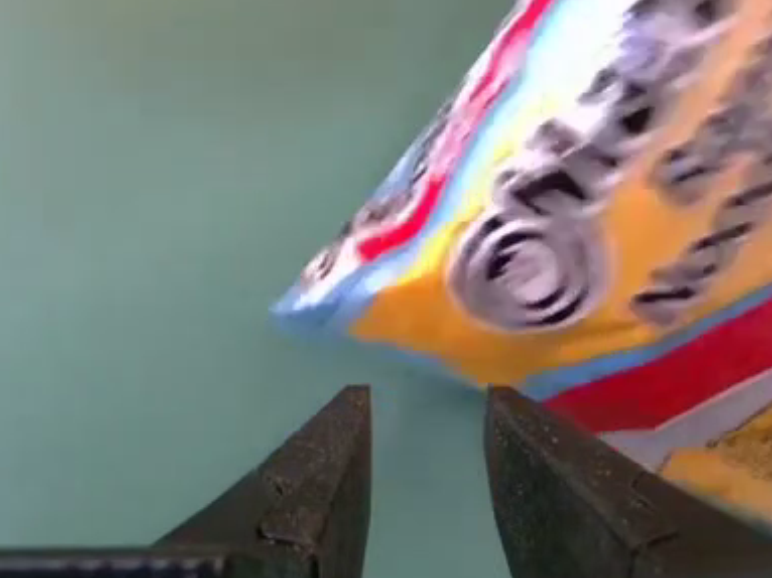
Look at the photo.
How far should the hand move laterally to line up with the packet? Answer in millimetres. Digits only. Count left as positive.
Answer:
-36
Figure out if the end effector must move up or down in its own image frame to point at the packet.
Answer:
up
